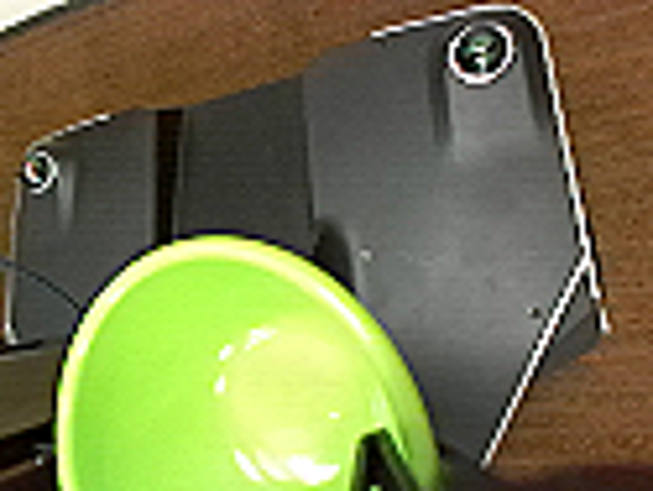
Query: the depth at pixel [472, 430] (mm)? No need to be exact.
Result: 371 millimetres
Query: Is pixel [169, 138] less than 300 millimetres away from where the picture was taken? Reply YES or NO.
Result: NO
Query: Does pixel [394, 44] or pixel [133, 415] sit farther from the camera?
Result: Pixel [394, 44]
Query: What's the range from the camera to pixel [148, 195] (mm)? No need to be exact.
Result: 542 millimetres
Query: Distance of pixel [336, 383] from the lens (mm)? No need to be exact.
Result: 158 millimetres
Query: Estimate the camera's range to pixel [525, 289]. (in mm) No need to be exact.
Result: 381 millimetres
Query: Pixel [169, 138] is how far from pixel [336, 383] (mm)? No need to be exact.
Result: 494 millimetres
